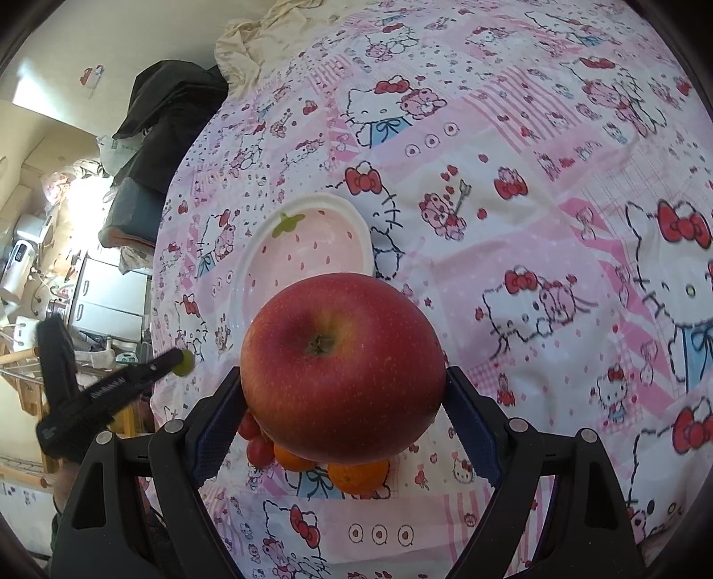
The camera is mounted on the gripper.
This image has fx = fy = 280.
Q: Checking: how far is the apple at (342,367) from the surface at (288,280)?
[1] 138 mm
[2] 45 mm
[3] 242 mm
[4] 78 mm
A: 3
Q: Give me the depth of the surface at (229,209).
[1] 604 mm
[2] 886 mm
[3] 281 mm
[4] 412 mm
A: 4
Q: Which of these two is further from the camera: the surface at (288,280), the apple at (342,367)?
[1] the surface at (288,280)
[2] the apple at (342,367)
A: 1
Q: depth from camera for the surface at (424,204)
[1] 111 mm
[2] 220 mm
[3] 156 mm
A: 2
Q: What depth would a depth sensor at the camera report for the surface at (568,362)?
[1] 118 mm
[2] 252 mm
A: 1
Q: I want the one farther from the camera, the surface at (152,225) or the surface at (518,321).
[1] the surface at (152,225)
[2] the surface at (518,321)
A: 1
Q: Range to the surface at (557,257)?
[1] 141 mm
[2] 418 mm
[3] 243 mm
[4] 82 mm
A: 1
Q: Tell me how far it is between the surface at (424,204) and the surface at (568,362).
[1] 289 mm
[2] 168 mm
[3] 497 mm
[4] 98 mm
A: 2
